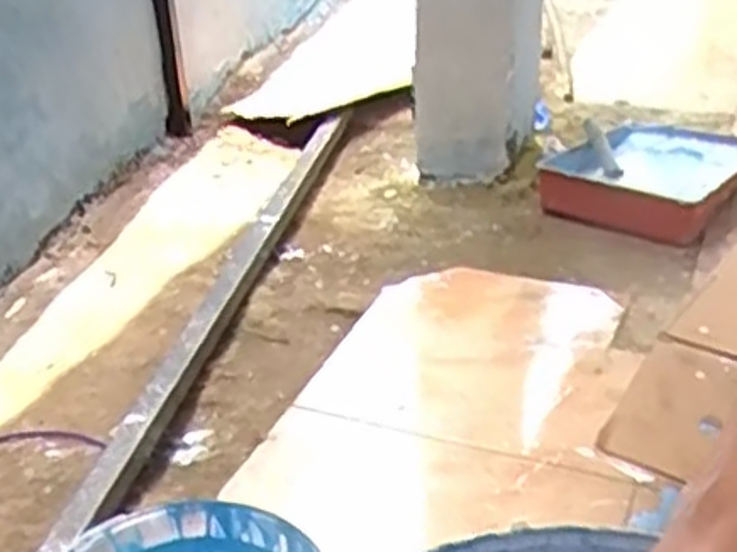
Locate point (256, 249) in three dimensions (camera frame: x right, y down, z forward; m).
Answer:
(-0.164, -0.039, 1.459)

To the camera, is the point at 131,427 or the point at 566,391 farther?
the point at 566,391

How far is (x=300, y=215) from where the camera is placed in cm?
172.0

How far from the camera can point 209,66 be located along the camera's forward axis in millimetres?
2173

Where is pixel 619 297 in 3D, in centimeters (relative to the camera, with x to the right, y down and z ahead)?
(34.4, 2.9, 137.5)

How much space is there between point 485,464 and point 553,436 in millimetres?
123

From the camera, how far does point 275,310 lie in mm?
1410

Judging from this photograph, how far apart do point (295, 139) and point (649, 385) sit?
1131 millimetres

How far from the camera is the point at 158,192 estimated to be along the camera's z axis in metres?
1.781

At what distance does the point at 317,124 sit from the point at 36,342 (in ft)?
2.400

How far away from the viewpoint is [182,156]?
1.964 metres

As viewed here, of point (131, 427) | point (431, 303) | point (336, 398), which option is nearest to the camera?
point (131, 427)

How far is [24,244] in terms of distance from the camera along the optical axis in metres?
1.445

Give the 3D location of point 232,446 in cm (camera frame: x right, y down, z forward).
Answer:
(-15.4, 19.3, 112.9)

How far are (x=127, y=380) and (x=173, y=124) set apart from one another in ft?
2.825

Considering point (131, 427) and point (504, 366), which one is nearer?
point (131, 427)

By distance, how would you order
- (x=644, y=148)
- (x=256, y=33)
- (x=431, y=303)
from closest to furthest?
(x=431, y=303) < (x=644, y=148) < (x=256, y=33)

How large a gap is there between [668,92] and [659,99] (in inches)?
1.93

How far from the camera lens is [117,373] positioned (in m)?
1.295

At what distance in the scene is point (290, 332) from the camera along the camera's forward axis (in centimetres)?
132.7

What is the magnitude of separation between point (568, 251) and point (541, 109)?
0.526 m

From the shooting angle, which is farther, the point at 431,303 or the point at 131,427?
the point at 431,303

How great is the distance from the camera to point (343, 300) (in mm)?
1412
